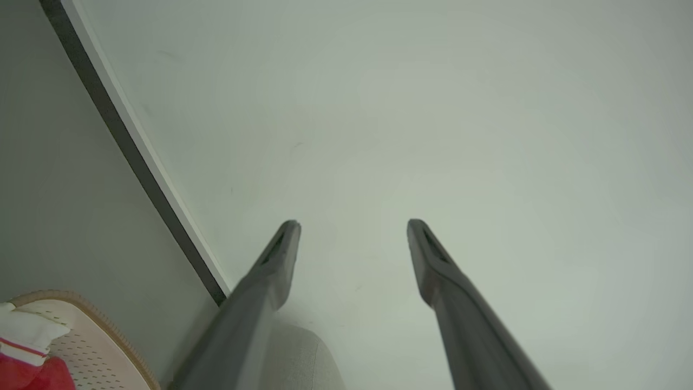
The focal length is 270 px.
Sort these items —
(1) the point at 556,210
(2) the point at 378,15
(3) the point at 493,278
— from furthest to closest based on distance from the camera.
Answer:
(3) the point at 493,278
(1) the point at 556,210
(2) the point at 378,15

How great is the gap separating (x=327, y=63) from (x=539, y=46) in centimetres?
37.6

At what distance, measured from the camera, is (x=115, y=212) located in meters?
0.52

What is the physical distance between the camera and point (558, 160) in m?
0.55

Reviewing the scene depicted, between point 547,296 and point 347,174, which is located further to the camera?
point 547,296

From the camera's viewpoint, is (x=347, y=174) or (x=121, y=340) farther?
(x=347, y=174)

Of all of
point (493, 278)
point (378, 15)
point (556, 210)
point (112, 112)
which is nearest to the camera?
point (378, 15)

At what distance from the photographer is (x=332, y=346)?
881 mm

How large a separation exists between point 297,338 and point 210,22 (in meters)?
0.69

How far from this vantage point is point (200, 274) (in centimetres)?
73.1

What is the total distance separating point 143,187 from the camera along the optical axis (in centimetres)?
59.9

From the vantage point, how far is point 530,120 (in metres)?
0.51

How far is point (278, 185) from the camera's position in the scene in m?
0.59

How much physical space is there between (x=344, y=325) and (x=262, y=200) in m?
0.48

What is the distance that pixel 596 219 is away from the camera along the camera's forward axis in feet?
2.00

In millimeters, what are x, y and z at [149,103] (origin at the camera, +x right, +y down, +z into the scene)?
(-389, -202, 506)

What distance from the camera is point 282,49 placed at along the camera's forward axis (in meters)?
0.46

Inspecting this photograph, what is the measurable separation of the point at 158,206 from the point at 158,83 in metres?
0.29

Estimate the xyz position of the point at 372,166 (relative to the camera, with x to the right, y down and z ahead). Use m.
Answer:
(0.056, -0.085, 0.564)

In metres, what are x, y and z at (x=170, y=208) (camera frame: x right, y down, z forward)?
(-0.426, 0.006, 0.627)

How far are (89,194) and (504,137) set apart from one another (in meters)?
0.81

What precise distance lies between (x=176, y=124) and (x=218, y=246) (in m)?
0.31

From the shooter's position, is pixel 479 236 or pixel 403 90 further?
pixel 479 236
